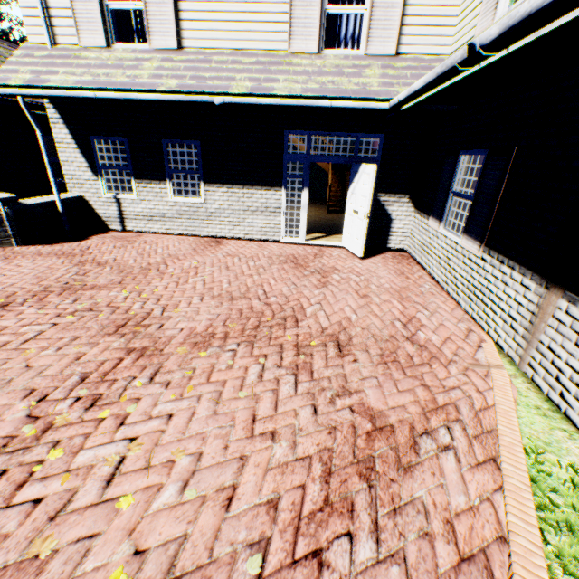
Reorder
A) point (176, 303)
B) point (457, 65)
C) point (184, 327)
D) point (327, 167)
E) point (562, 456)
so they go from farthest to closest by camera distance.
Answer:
point (327, 167), point (176, 303), point (184, 327), point (457, 65), point (562, 456)

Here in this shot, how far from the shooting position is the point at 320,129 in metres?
7.34

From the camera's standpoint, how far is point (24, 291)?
469cm

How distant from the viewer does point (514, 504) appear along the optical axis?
2.13 meters

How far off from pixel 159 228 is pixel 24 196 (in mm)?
5039

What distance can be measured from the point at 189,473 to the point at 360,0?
9.35 meters

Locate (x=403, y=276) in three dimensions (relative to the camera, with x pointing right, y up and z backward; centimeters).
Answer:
(262, 30, -669)

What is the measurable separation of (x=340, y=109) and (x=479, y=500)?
6617 mm

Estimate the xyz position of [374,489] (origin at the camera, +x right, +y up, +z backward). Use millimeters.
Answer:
(647, -1516, -2189)

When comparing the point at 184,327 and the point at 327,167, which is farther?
the point at 327,167

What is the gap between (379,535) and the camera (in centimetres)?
192

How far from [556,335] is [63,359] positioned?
18.1 feet

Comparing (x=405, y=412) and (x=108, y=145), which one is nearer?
(x=405, y=412)

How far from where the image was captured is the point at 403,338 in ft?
13.9

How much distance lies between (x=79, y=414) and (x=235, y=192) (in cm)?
678

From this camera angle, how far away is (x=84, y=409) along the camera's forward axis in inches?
105

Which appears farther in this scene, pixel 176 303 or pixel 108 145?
pixel 108 145

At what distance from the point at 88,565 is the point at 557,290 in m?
4.71

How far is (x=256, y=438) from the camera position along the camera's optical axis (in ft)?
8.26

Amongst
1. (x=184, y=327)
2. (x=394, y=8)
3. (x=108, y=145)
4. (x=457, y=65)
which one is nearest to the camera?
(x=457, y=65)

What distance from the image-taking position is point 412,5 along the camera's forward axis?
6227 millimetres

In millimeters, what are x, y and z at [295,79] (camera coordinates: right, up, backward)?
(127, 4552, -6266)

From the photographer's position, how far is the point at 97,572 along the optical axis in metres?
1.64
